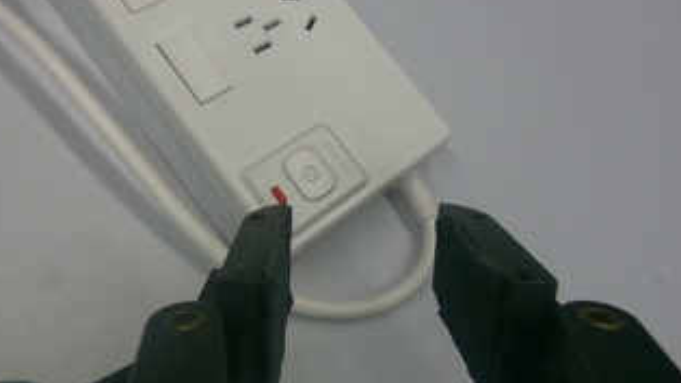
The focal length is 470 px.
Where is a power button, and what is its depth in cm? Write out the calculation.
Location: (312, 174)
Endpoints: (294, 151), (325, 195)
Apparent size = sqrt((325 - 294)^2 + (195 - 151)^2) = 54 px
Physical size: about 1.9 cm
Distance from the camera = focal length * physical size / apparent size = 470 * 1.9 / 54 = 16.5 cm
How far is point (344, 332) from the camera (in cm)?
18.0
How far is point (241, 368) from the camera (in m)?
0.076
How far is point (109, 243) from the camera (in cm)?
17.1
